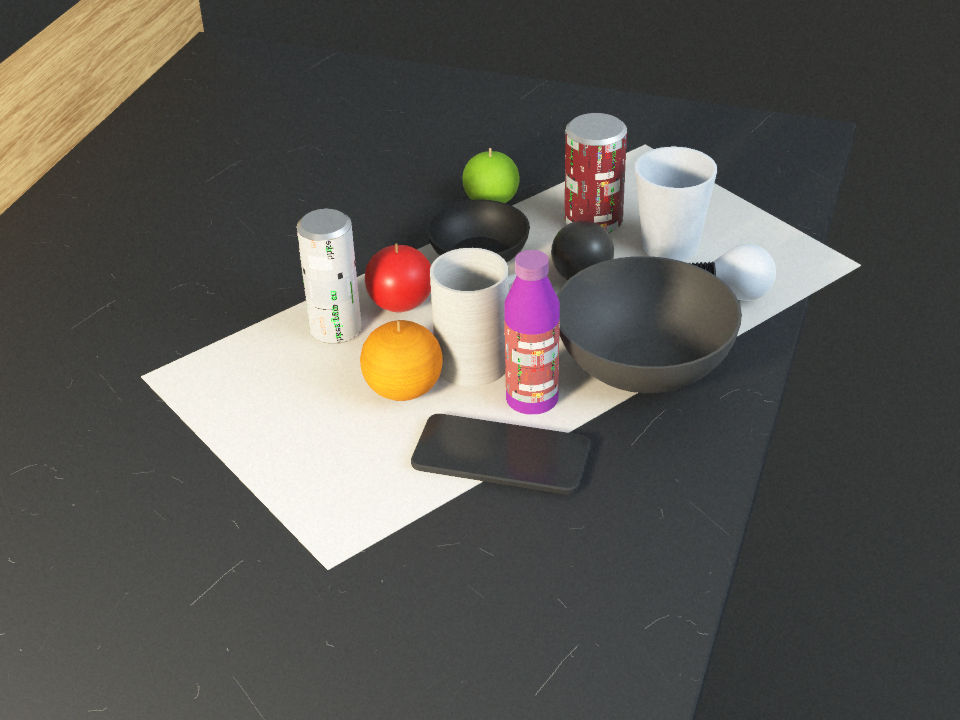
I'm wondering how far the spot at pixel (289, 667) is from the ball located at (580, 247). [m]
0.56

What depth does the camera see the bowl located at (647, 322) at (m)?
1.44

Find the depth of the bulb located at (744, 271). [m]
1.44

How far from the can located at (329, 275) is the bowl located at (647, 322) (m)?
0.32

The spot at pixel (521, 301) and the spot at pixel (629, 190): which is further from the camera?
spot at pixel (629, 190)

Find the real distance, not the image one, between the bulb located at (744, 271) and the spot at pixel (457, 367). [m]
0.31

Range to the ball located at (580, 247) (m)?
1.46

